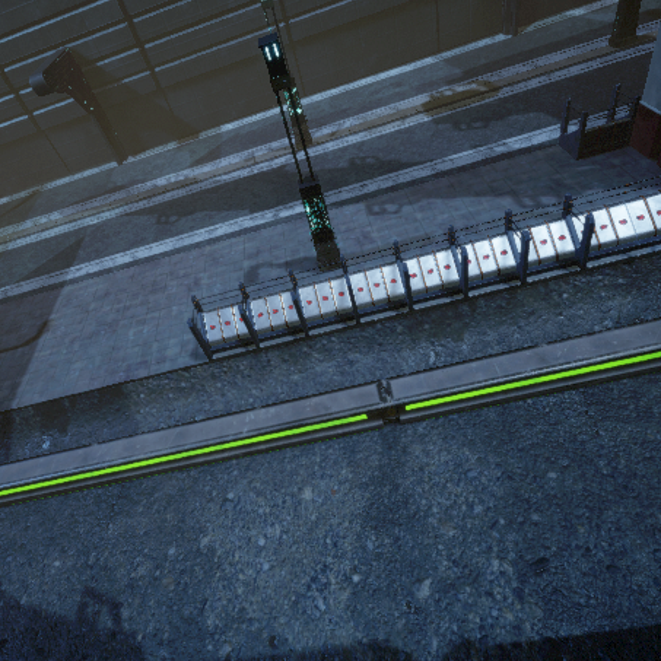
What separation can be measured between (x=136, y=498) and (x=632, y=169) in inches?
561

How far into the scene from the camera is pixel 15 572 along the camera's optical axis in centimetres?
942

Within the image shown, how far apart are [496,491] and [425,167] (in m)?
9.85

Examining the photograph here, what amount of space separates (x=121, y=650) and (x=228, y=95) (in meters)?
20.5

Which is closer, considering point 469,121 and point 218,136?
point 469,121

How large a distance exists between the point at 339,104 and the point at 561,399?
49.8 feet

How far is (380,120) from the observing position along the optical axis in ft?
57.7

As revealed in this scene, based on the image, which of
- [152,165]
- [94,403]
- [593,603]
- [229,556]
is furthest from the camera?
[152,165]

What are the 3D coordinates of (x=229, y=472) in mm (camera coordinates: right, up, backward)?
(-2248, -3093, -10090)

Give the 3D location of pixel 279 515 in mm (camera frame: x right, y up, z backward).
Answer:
(-1054, -3656, -9230)

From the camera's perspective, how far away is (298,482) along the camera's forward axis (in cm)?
963

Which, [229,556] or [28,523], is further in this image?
[28,523]

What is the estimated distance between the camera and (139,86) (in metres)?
19.4

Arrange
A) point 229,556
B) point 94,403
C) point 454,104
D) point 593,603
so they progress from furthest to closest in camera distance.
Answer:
1. point 454,104
2. point 94,403
3. point 229,556
4. point 593,603

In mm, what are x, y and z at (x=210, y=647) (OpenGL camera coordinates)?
(-2080, -5413, -7887)

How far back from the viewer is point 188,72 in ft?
63.4

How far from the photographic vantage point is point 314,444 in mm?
10161

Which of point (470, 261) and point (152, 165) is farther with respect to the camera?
point (152, 165)

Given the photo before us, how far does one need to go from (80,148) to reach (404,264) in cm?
1889

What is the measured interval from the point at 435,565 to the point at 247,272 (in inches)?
335

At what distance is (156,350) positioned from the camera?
1161cm

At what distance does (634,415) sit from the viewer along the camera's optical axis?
30.6 ft

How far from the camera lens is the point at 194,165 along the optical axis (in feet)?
61.9
